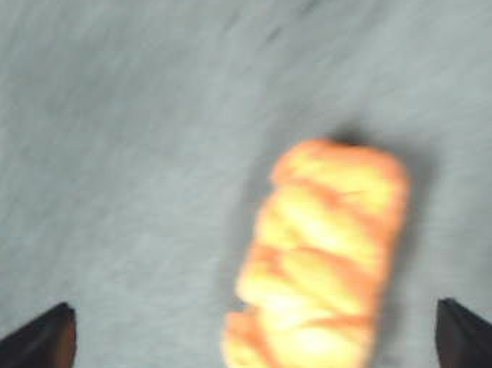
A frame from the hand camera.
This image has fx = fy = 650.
**How far ahead of the fingertips is the bread, measured along the gripper's pointing direction?**
0.125 m.

**The bread left of the gripper? Write 1 for yes and 0 for no.**
0

